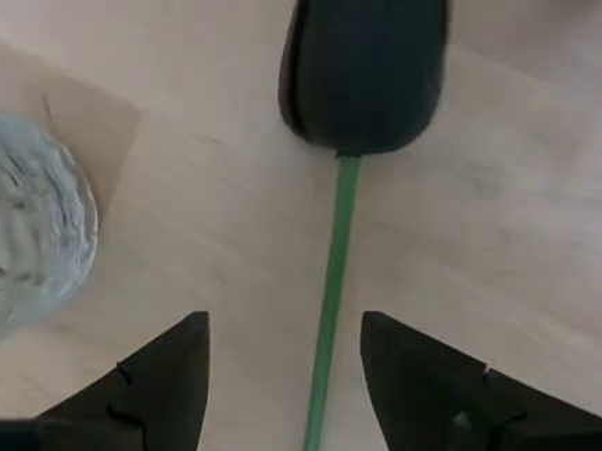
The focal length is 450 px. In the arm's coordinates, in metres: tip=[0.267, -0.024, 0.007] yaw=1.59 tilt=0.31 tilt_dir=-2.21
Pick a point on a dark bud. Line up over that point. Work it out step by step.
Dark bud: at (364, 63)
Where the gripper would land: (293, 309)
Offset right in the image: about 0.016 m
Offset up in the image: about 0.061 m
Image right, in the arm's axes = (cos(yaw), sin(yaw)) = (cos(1.59), sin(1.59)) = (-0.019, 1.000)
Image up, in the arm's axes = (-sin(yaw), cos(yaw)) = (-1.000, -0.019)
Move = offset right * image right + offset up * image up = 0.016 * (-0.019, 1.000) + 0.061 * (-1.000, -0.019) = (-0.061, 0.015) m
Goal = tip + move = (0.267, -0.024) + (-0.061, 0.015) = (0.206, -0.009) m
Distance to move = sqrt((-0.061)^2 + 0.015^2) = 0.063 m
Already lined up (within 0.02 m)? 0.063 >= 0.02, so no
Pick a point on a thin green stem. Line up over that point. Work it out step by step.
Thin green stem: at (329, 319)
Where the gripper would land: (293, 309)
Offset right in the image: about 0.010 m
Offset up in the image: about -0.002 m
Image right, in the arm's axes = (cos(yaw), sin(yaw)) = (cos(1.59), sin(1.59)) = (-0.019, 1.000)
Image up, in the arm's axes = (-sin(yaw), cos(yaw)) = (-1.000, -0.019)
Move = offset right * image right + offset up * image up = 0.010 * (-0.019, 1.000) + (-0.002) * (-1.000, -0.019) = (0.002, 0.010) m
Goal = tip + move = (0.267, -0.024) + (0.002, 0.010) = (0.269, -0.014) m
Distance to move = sqrt(0.002^2 + 0.010^2) = 0.010 m
Already lined up (within 0.02 m)? 0.010 < 0.02, so yes
